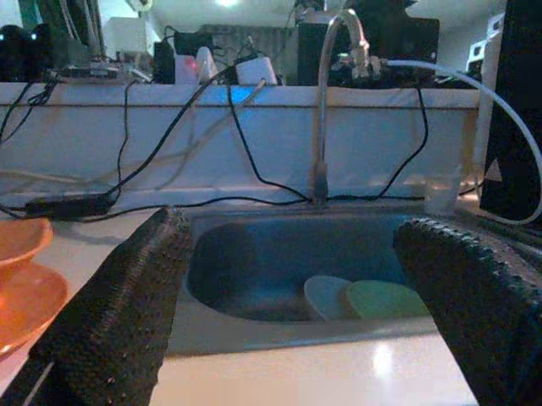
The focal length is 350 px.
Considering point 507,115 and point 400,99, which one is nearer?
point 507,115

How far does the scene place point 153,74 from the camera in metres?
0.686

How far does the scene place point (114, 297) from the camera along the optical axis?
6.3 cm

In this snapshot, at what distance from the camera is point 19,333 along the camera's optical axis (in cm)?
25.5

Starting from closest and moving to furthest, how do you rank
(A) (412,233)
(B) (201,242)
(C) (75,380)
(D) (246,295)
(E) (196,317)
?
(C) (75,380), (A) (412,233), (E) (196,317), (B) (201,242), (D) (246,295)

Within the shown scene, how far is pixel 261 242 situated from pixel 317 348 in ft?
1.223

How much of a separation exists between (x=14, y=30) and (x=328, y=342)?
76.6 cm

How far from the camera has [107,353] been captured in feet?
0.192

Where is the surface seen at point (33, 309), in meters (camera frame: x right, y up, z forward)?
(-0.201, -0.092, 0.290)

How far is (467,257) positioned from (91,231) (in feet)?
1.851

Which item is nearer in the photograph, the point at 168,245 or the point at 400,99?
the point at 168,245

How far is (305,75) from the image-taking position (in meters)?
0.731

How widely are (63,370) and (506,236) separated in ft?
2.022

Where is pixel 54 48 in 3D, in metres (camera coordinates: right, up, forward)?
(-0.399, 0.282, 0.633)

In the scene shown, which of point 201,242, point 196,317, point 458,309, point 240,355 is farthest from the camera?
point 201,242

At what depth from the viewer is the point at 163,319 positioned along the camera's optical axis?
0.264 ft

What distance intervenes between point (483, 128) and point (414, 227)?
662mm

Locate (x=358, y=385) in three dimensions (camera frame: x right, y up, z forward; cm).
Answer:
(5.6, -11.7, 21.6)

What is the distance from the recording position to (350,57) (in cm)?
46.6

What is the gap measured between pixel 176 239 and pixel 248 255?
0.530 m

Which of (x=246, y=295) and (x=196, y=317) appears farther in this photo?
(x=246, y=295)

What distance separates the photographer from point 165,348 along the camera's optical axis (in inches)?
3.26

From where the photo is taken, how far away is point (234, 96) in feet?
2.088
